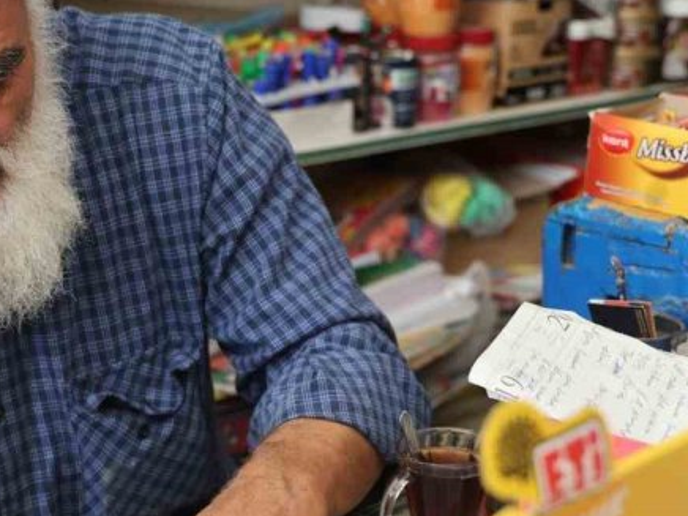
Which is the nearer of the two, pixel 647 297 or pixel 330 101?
pixel 647 297

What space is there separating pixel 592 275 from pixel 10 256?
875 millimetres

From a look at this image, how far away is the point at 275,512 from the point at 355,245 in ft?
5.84

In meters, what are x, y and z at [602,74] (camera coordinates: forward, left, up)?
(3.48, -0.60, 0.42)

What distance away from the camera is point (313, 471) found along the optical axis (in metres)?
1.46

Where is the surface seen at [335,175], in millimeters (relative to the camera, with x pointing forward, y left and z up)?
(3351, 20, 184)

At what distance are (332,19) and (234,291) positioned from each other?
142 cm

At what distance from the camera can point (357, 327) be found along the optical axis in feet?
5.64

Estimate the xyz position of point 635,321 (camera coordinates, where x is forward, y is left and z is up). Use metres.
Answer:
(1.51, -0.30, -0.06)

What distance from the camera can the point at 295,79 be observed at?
2.90 meters

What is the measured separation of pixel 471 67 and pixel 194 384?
1551 mm

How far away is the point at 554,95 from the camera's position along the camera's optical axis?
340 centimetres

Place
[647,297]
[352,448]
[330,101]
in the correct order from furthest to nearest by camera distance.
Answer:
[330,101]
[647,297]
[352,448]

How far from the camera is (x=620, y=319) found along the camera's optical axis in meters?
1.52

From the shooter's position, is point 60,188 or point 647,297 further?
point 647,297

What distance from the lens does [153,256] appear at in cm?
179

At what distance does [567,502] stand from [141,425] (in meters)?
1.14

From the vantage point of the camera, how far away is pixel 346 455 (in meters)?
1.53

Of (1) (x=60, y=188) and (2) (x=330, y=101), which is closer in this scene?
(1) (x=60, y=188)

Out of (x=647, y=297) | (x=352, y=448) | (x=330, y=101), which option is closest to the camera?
(x=352, y=448)

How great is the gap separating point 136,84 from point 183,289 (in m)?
0.26

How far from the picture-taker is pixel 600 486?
700 mm

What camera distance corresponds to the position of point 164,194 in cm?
178
